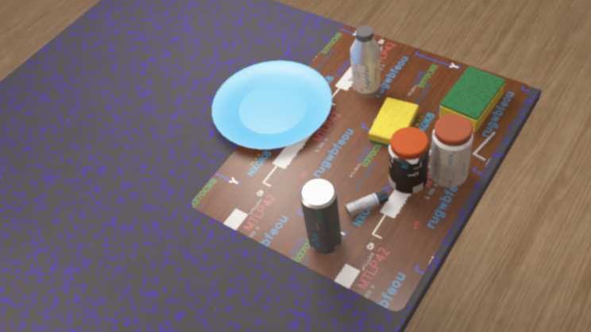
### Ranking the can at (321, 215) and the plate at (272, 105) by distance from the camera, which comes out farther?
The plate

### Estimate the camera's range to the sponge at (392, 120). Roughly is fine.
45in

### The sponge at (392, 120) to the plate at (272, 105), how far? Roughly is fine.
9in

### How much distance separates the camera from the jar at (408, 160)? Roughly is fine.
39in

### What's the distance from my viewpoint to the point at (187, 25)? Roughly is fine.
55in

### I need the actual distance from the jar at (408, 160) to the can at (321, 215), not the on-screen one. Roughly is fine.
7in

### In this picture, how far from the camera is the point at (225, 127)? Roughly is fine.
47in

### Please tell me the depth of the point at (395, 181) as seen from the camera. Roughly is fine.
41in

